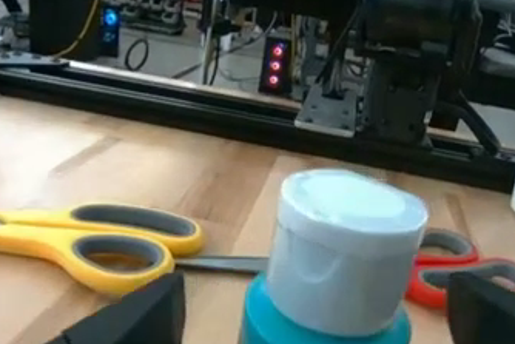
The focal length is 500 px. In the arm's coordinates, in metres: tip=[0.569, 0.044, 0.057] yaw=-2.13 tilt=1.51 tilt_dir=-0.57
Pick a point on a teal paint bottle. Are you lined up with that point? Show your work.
Teal paint bottle: at (326, 324)
Spot straight below the gripper: below the image
Error right in the image: about -0.002 m
Error up in the image: about -0.021 m, after correcting for the viewing angle (in raw pixels, the point is above the landing spot)
Image right, in the arm's axes = (cos(yaw), sin(yaw)) = (cos(-2.13), sin(-2.13)) = (-0.531, -0.848)
Image up, in the arm's axes = (-sin(yaw), cos(yaw)) = (0.848, -0.531)
Move = error right * image right + error up * image up = -0.002 * (-0.531, -0.848) + (-0.021) * (0.848, -0.531) = (-0.017, 0.013) m
New position = tip + move = (0.569, 0.044) + (-0.017, 0.013) = (0.552, 0.057) m
Length of the move = sqrt((-0.017)^2 + 0.013^2) = 0.021 m
Lined up (within 0.02 m)? 0.021 >= 0.02, so no
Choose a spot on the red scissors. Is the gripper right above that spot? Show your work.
Red scissors: at (435, 266)
Spot straight below the gripper: below the image
Error right in the image: about 0.083 m
Error up in the image: about 0.130 m
Image right, in the arm's axes = (cos(yaw), sin(yaw)) = (cos(-2.13), sin(-2.13)) = (-0.531, -0.848)
Image up, in the arm's axes = (-sin(yaw), cos(yaw)) = (0.848, -0.531)
Move = error right * image right + error up * image up = 0.083 * (-0.531, -0.848) + 0.130 * (0.848, -0.531) = (0.066, -0.139) m
New position = tip + move = (0.569, 0.044) + (0.066, -0.139) = (0.635, -0.095) m
Length of the move = sqrt(0.066^2 + (-0.139)^2) = 0.154 m
Lined up (within 0.02 m)? 0.154 >= 0.02, so no
